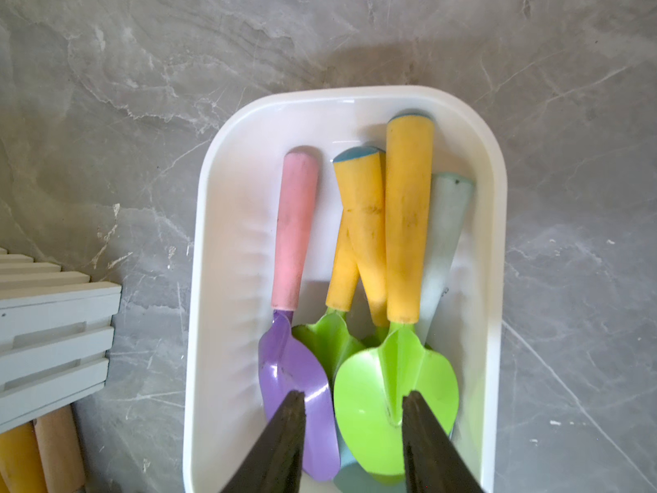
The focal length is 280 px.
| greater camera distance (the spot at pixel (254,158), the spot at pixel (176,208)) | The spot at pixel (176,208). |
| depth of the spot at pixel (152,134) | 0.26 meters. |
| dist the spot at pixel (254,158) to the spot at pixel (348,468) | 0.20 meters. |
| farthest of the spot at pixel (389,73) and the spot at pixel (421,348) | The spot at pixel (389,73). |
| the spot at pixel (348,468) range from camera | 0.18 meters. |
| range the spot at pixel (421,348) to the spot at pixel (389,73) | 0.18 meters. |
